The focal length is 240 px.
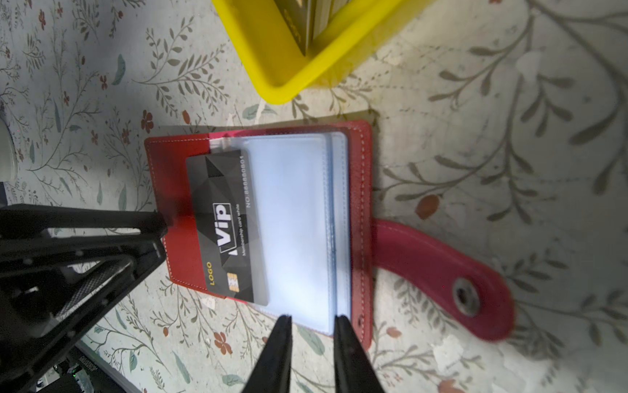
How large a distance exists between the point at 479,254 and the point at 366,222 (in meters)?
0.044

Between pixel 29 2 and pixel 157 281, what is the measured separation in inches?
12.19

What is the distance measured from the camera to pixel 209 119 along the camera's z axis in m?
0.155

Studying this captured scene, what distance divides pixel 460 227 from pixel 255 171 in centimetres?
9.1

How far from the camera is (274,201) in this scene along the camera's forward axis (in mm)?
116

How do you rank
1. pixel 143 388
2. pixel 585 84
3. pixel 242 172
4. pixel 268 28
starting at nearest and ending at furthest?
1. pixel 585 84
2. pixel 268 28
3. pixel 242 172
4. pixel 143 388

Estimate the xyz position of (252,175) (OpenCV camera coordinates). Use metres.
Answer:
(-0.030, -0.010, 0.118)

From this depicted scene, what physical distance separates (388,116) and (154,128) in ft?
0.568

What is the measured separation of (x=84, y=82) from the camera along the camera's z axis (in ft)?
0.737

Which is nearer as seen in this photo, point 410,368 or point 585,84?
point 585,84

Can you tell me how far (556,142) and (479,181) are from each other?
2.4 cm

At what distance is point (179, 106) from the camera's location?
167mm

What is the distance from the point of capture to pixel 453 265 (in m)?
0.095

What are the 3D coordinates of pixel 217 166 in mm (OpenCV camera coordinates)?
(-49, -14, 125)

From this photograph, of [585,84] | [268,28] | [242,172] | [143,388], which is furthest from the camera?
[143,388]

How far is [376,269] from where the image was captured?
11.8 cm

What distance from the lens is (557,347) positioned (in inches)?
3.50

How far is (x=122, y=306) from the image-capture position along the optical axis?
265mm

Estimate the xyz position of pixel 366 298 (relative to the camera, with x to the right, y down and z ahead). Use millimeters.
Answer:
(24, 45, 116)

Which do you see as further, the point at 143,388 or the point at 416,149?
the point at 143,388

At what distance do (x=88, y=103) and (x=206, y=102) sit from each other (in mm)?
163

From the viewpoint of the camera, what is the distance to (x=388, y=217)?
0.363ft
